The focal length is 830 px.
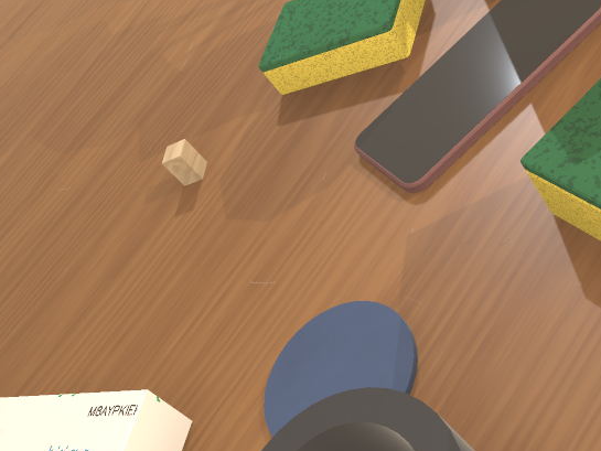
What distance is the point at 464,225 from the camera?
1.420 feet

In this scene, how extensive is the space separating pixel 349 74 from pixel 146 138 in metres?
0.208

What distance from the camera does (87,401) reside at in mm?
460

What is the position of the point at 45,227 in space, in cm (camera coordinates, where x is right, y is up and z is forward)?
(-21.6, -0.2, 71.1)

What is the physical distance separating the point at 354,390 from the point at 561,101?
8.21 inches

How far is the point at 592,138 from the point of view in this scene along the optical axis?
1.189ft

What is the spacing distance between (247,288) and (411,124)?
5.51 inches

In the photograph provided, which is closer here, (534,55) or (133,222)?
(534,55)

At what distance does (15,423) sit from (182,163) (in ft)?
0.700

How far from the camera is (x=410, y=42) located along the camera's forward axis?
0.558 metres

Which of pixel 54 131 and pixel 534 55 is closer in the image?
pixel 534 55

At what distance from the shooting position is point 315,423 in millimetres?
344

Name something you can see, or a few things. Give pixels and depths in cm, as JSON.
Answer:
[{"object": "phone", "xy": [479, 81], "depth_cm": 48.6}, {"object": "box", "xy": [55, 442], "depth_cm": 45.4}]

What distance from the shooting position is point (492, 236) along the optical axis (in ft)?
1.369

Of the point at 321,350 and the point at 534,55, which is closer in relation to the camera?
the point at 321,350

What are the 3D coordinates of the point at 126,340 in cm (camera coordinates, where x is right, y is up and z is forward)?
(-11.3, -7.5, 54.4)

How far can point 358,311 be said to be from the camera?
0.433m

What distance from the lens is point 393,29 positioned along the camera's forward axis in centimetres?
54.3
